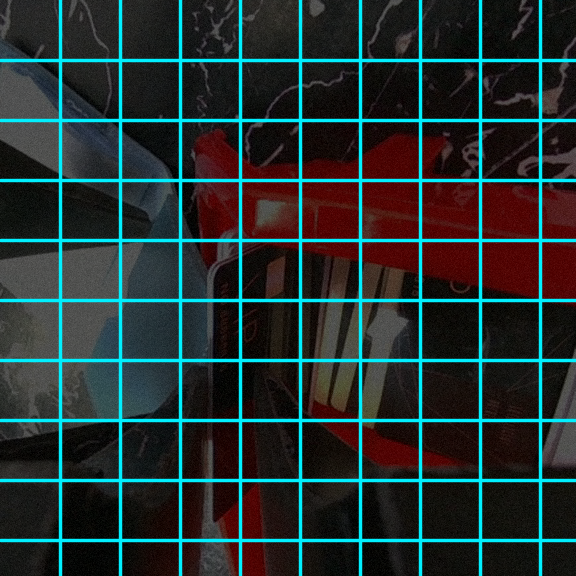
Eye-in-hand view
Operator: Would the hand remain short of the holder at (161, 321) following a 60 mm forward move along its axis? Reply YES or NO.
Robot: NO
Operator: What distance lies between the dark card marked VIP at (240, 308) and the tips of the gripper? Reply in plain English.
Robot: Distance is 29 mm.
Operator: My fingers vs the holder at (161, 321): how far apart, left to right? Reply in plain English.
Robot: Just about 26 mm left.
